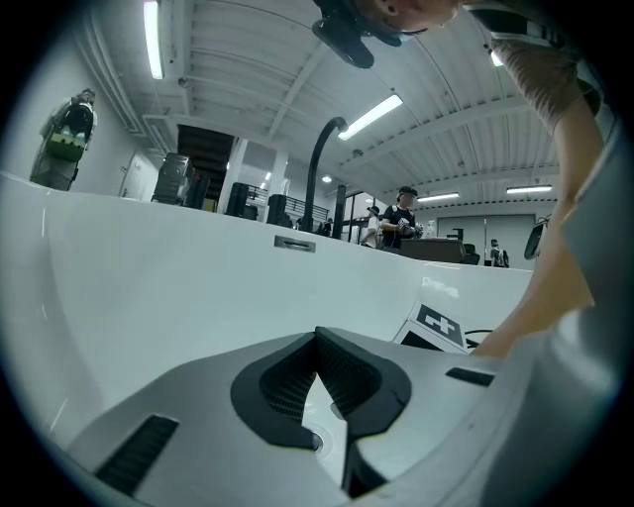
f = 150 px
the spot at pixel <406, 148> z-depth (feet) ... 8
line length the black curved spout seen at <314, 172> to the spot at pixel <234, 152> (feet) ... 11
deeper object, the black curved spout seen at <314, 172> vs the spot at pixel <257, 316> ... black curved spout seen at <314, 172>
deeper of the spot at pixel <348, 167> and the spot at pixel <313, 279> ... spot at pixel <348, 167>
